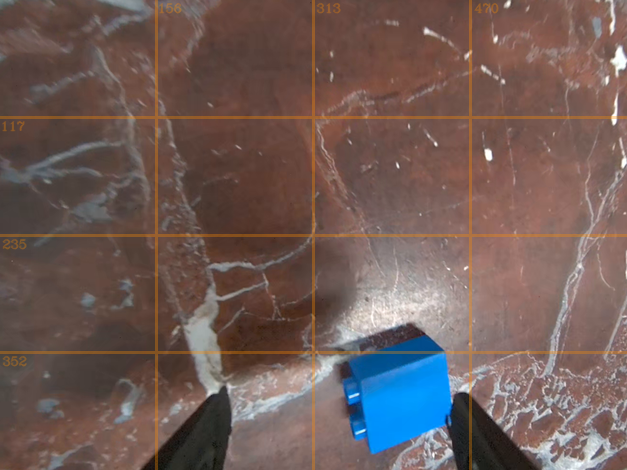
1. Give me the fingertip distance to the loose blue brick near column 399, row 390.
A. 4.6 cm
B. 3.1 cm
A. 4.6 cm
